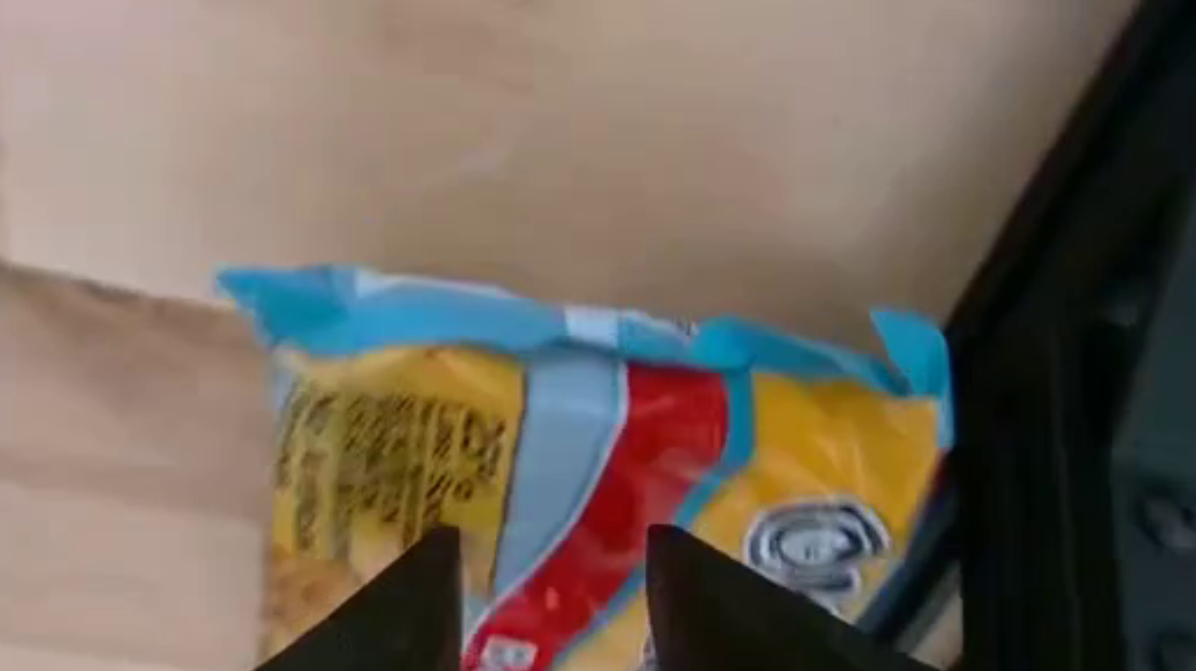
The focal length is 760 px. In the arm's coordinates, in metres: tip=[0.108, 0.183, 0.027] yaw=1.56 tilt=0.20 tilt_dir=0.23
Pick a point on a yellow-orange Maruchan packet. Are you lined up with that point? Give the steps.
Yellow-orange Maruchan packet: pixel (453, 443)
Going straight down, the gripper lands at: (561, 527)
Offset right in the picture ~ -0.015 m
Offset up in the picture ~ 0.014 m
Picture right, in the arm's axes = (cos(yaw), sin(yaw)) = (cos(1.56), sin(1.56)) = (0.011, 1.000)
Picture up, in the arm's axes = (-sin(yaw), cos(yaw)) = (-1.000, 0.011)
Move = offset right * picture right + offset up * picture up = -0.015 * (0.011, 1.000) + 0.014 * (-1.000, 0.011) = (-0.014, -0.015) m
Goal = tip + move = (0.108, 0.183) + (-0.014, -0.015) = (0.094, 0.168) m
Distance to move = sqrt((-0.014)**2 + (-0.015)**2) = 0.021 m
Lined up (within 0.02 m)? 0.021 >= 0.02, so no
